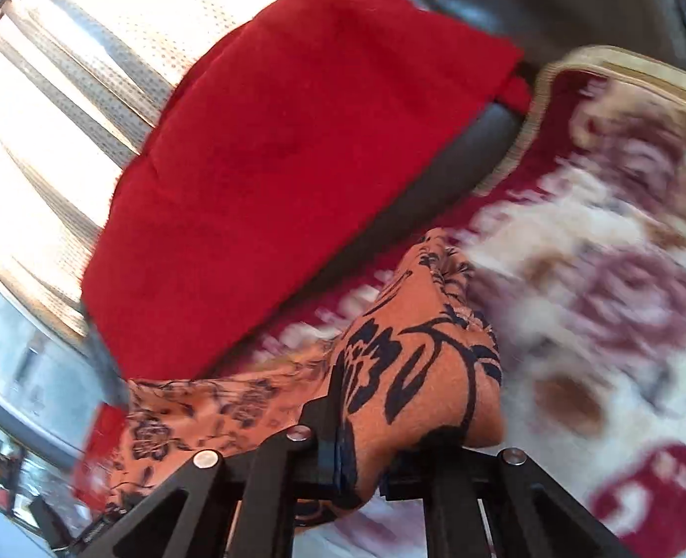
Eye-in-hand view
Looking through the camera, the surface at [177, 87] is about 0.56 m away.
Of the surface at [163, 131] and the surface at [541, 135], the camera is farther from the surface at [163, 131].
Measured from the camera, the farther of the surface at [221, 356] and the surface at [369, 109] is the surface at [221, 356].
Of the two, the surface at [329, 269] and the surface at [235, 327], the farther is the surface at [235, 327].
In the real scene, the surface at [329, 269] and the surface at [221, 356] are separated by 0.34 m, point to point.
